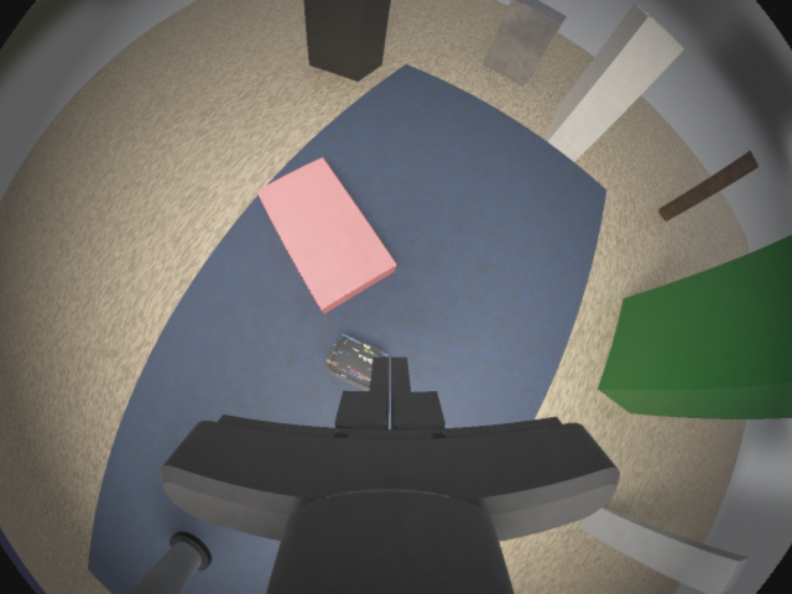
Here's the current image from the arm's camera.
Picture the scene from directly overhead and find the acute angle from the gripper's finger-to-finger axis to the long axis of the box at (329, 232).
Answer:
roughly 56 deg
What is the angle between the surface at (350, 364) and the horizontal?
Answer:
roughly 0 deg
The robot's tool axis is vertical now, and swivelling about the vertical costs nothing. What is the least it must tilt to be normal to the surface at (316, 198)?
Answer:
roughly 0 deg
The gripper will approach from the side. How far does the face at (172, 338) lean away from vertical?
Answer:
roughly 90 deg
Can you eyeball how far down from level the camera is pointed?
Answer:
roughly 75 deg
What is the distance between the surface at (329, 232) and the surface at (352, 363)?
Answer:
roughly 0.207 m
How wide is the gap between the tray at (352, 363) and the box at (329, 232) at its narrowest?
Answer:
roughly 0.044 m
